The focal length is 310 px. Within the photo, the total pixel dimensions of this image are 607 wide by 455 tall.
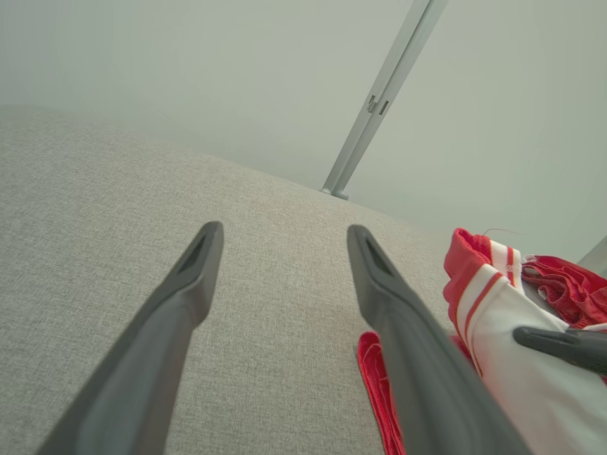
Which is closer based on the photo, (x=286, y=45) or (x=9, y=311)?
(x=9, y=311)

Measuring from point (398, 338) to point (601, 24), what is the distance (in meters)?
1.021

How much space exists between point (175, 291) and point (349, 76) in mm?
720

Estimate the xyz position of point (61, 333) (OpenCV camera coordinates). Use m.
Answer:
(-0.148, 0.066, 0.175)

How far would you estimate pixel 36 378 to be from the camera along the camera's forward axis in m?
0.154

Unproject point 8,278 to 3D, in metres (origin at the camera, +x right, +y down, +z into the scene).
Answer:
(-0.196, 0.034, 0.183)

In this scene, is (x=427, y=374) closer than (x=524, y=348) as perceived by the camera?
Yes

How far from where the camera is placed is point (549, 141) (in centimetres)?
84.1

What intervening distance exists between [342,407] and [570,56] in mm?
940

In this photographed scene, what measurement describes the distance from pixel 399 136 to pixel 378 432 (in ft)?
2.320

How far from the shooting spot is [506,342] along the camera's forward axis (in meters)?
0.199

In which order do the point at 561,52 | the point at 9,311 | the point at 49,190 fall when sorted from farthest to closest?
the point at 561,52, the point at 49,190, the point at 9,311

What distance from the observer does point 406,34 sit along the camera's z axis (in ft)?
2.131

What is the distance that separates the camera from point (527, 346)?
19.2 cm

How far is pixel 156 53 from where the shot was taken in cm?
60.6

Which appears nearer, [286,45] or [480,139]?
[286,45]

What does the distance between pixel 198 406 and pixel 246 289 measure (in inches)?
3.79

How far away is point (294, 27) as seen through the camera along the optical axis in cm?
61.5

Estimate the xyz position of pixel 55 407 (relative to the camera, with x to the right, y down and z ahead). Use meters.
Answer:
(-0.131, 0.096, 0.150)

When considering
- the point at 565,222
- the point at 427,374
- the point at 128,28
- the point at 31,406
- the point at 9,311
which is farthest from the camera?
the point at 565,222

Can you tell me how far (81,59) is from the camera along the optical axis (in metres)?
0.591

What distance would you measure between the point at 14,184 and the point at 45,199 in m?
0.035

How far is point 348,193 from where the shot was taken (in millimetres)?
864
